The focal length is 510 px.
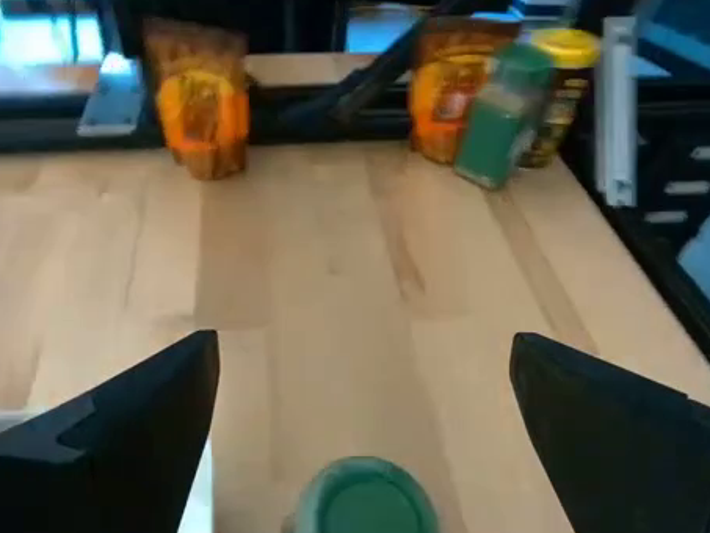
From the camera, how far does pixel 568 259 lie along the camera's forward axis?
15.73 inches

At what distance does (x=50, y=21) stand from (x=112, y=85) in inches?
101.90

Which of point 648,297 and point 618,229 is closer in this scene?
point 648,297

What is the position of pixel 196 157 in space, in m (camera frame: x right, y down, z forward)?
(-0.130, -0.089, 0.402)

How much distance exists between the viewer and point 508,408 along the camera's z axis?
30.8 cm

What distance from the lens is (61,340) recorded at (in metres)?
0.30

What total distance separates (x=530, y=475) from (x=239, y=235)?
0.812ft

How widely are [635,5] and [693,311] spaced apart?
9.88 inches

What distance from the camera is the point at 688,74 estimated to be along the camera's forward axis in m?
0.55

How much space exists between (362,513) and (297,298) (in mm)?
202

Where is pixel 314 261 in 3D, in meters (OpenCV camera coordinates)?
(-0.031, -0.004, 0.371)

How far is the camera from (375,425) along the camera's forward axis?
0.954ft

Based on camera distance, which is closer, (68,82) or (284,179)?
(284,179)

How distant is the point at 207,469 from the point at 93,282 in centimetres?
20.3

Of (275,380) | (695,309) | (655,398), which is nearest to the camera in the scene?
(655,398)

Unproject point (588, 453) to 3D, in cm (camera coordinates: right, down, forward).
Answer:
(3.6, 3.0, 8.4)

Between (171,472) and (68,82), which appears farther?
(68,82)

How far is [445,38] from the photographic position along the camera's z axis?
400mm

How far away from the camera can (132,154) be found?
43.5 cm

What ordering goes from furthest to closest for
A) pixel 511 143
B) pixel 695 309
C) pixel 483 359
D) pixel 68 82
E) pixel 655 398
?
pixel 68 82 → pixel 511 143 → pixel 695 309 → pixel 483 359 → pixel 655 398

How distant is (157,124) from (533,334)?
0.41 meters

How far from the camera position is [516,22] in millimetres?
383

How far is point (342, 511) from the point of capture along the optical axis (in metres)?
0.16
